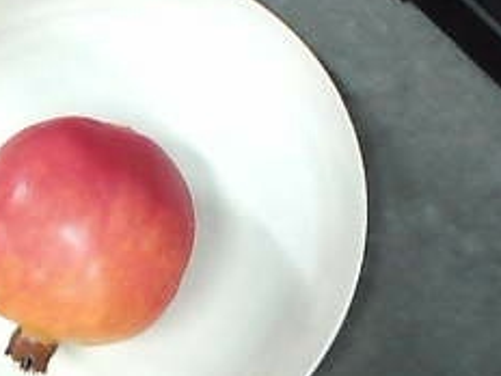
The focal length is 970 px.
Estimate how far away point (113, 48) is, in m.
0.391
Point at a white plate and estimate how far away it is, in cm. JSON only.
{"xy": [145, 46], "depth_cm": 38.9}
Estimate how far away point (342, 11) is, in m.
0.393
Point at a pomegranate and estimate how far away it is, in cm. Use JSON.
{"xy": [78, 219], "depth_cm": 30.1}
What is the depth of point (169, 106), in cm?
38.9
